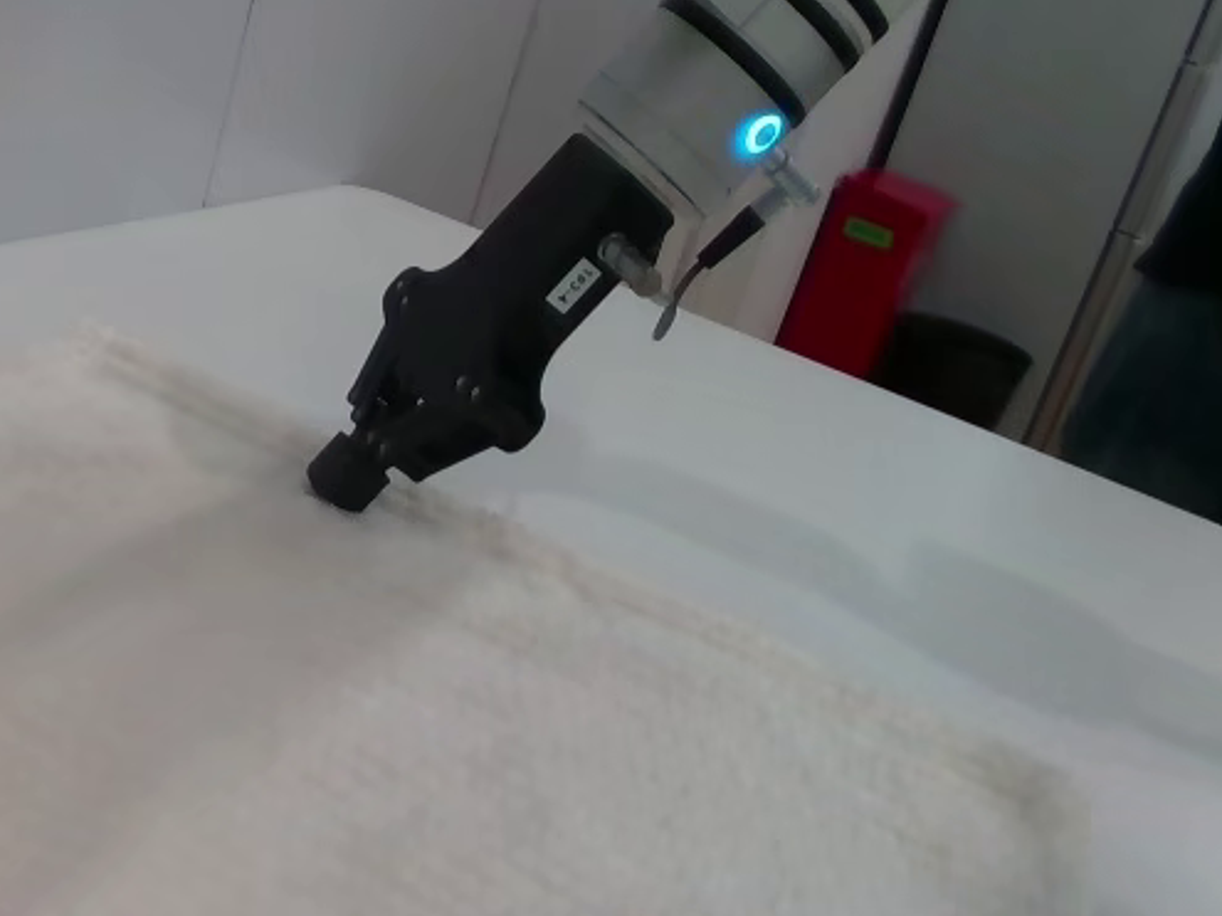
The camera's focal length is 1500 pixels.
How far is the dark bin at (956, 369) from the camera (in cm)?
300.0
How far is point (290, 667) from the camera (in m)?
0.41
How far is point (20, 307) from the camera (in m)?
0.60
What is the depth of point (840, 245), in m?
3.04
